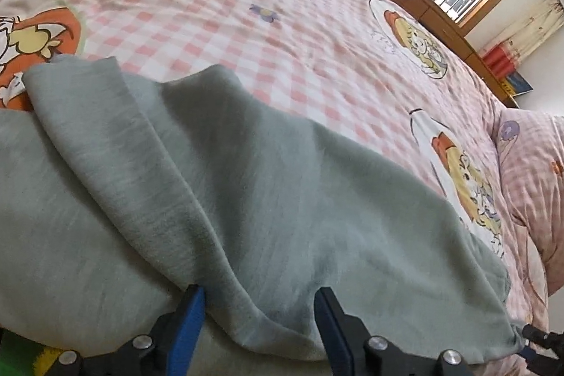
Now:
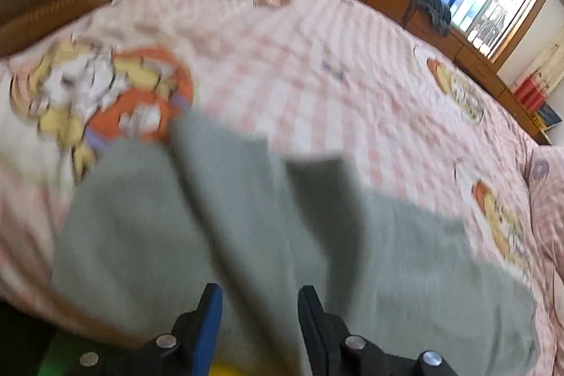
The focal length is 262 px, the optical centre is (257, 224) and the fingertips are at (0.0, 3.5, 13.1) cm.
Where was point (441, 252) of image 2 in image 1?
[387, 198]
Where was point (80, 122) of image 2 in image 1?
out of view
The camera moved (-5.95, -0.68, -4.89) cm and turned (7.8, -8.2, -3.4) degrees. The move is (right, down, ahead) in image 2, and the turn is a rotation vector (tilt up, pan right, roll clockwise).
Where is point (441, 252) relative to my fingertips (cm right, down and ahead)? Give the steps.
Same point in image 1: (387, 198)
Lens distortion: too large to triangulate
Depth ≈ 23.3 cm
Right of the camera ≈ 20.1 cm
Down from the camera ≈ 3.1 cm
Offset = (right, down, depth) - fingertips = (20.1, 3.1, 23.3) - (0.0, 3.5, 13.1) = (20.1, -0.4, 10.2) cm
Would closing now pinch that exact spot? no
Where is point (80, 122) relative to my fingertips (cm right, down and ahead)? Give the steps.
Same point in image 1: out of view, so can't triangulate
Depth ≈ 17.0 cm
Right of the camera ≈ -14.8 cm
Down from the camera ≈ -8.5 cm
Offset = (right, down, depth) - fingertips = (-14.8, -8.5, 17.0) - (0.0, 3.5, 13.1) = (-14.8, -12.0, 3.9) cm
Would closing now pinch that exact spot? no
